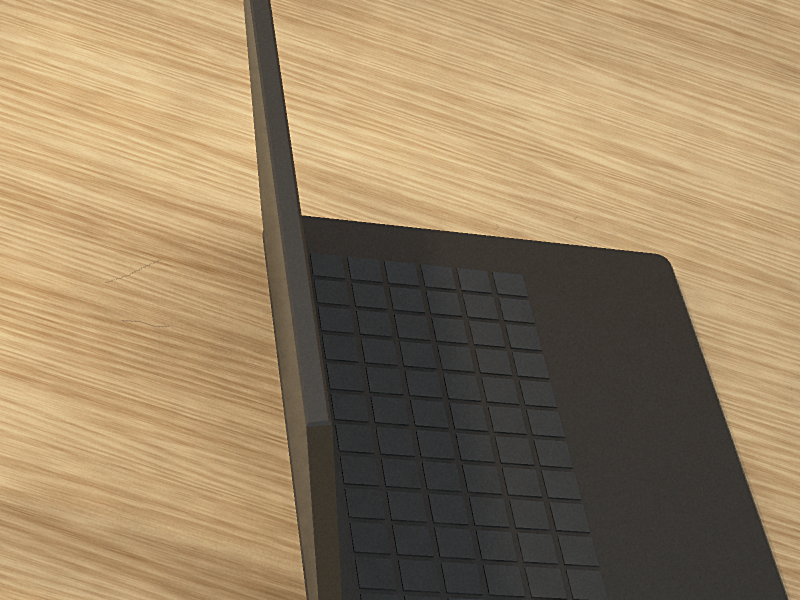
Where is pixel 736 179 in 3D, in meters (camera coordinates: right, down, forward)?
(0.195, -0.070, 1.089)

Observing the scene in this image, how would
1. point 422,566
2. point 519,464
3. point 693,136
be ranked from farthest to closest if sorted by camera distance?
point 693,136 > point 519,464 > point 422,566

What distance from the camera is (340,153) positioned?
39.75 inches

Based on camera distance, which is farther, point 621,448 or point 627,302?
point 627,302

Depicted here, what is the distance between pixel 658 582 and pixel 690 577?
0.017 meters

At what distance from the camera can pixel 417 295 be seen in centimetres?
92.1

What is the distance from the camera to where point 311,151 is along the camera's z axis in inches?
39.54

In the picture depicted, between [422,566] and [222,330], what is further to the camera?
[222,330]

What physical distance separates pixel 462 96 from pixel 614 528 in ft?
1.078

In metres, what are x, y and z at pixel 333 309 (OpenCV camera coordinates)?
(-0.032, 0.005, 0.898)

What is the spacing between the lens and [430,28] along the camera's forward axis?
1121 millimetres

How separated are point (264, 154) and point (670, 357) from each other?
0.922 feet

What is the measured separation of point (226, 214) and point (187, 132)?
0.065 meters

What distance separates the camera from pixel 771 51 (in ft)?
3.951

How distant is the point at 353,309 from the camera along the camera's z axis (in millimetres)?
903

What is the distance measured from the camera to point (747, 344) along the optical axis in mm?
980

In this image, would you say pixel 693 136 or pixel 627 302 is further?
pixel 693 136

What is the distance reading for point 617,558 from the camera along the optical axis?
0.828 m

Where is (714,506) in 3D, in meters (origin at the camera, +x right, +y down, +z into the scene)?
(0.146, 0.096, 0.868)

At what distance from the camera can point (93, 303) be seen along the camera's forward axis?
877 millimetres

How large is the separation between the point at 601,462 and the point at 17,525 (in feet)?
0.886

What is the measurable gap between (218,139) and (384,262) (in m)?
0.125

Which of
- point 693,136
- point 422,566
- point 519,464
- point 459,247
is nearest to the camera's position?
point 422,566
